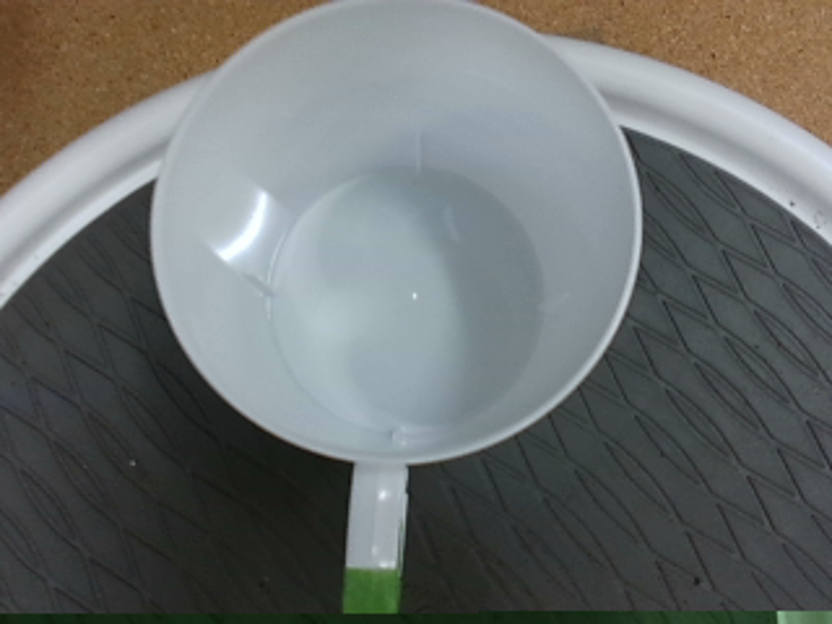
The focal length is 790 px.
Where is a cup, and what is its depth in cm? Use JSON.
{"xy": [396, 224], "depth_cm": 19.0}
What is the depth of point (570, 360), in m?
0.129
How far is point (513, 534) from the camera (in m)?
0.186
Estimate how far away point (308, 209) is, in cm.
18.8
